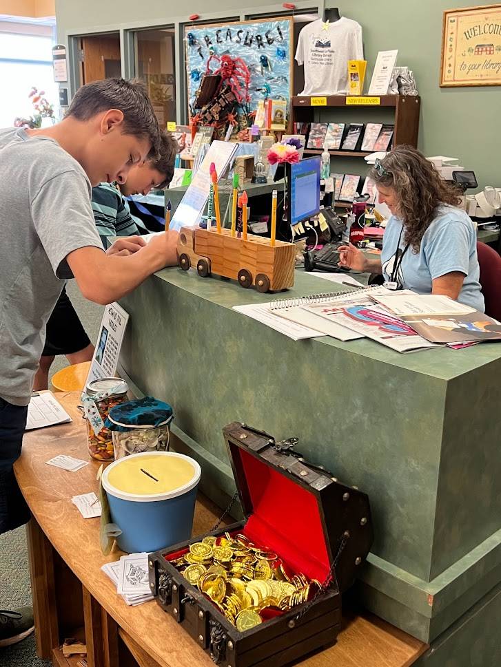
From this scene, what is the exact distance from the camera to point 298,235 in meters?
3.74

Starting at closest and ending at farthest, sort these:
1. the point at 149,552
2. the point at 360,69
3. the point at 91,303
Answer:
the point at 149,552 < the point at 91,303 < the point at 360,69

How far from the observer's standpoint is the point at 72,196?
1.38 metres

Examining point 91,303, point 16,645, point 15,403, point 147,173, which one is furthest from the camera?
point 91,303

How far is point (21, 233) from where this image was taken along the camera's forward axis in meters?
1.45

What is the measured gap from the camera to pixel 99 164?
1.62 meters

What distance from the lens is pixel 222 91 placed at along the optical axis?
4.63 m

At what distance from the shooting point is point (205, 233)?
5.19 ft

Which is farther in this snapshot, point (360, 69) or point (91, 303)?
point (360, 69)

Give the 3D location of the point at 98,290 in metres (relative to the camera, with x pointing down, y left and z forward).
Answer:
(-0.09, 0.33, 1.41)

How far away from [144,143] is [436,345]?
935 mm

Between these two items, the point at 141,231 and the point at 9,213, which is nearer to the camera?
the point at 9,213

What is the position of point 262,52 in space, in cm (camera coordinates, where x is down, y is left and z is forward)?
(-266, -12, 612)

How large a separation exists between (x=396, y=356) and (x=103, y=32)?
812 cm

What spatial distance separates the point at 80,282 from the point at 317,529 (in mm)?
707

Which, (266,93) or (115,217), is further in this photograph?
(266,93)

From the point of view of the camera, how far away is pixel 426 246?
106 inches

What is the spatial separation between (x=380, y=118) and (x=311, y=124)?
2.20ft

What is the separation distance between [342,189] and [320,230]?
7.22 feet

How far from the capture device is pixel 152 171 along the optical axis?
262 centimetres

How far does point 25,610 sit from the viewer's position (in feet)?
7.46

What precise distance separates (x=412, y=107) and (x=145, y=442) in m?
4.77

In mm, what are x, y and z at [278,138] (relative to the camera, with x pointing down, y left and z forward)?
(-1622, -235, 5387)
